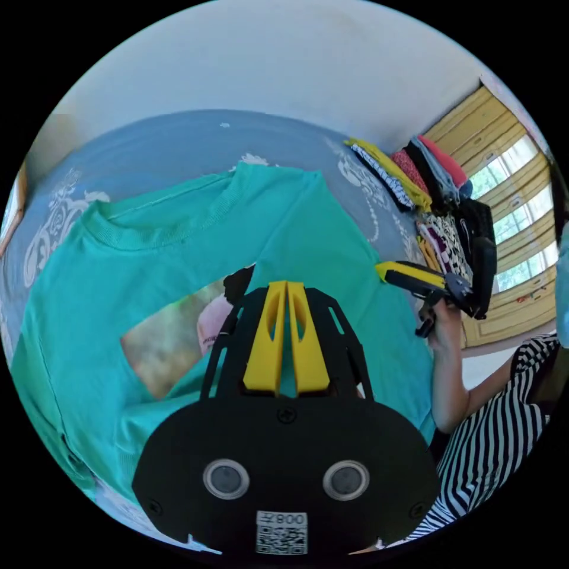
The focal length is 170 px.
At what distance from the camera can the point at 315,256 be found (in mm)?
256

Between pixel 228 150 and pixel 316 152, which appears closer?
pixel 228 150

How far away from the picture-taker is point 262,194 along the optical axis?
25.1 centimetres

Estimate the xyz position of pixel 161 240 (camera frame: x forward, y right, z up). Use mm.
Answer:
(171, -158, 63)

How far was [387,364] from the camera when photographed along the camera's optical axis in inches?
10.28

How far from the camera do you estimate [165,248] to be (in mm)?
171

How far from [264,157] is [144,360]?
418 millimetres

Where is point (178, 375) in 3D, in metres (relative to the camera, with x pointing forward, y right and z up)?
(0.142, -0.116, -0.091)

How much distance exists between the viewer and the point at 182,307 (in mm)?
165

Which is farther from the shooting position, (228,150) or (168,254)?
(228,150)

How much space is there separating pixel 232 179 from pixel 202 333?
9.11 inches

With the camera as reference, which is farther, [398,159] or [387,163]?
[398,159]

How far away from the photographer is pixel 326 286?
248 mm

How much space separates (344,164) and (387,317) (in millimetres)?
512

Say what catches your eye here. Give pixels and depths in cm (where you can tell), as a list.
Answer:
- blue bed cover (178,136)
- green long sleeve (178,236): 18.2 cm
- window (515,225)

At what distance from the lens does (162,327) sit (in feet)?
0.490

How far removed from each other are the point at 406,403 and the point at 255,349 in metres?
0.393

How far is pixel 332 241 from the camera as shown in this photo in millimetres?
282
